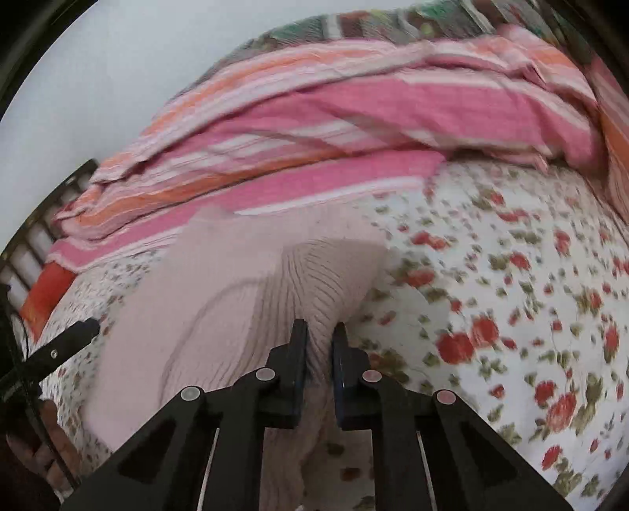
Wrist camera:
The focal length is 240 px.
Query: Quick one: the point at column 332, row 354 or the point at column 296, row 170, which is farther out from the camera?
Result: the point at column 296, row 170
Query: Determine whether the point at column 515, row 174 is positioned at a distance of less than 54 centimetres from the camera. (yes/no)
Result: yes
Query: Say whether the point at column 459, row 336 sits closer to the lens than the point at column 472, row 202 does. (yes/no)
Result: yes
Query: hey which is further back, the point at column 282, row 121 or the point at column 200, row 186
Result: the point at column 200, row 186
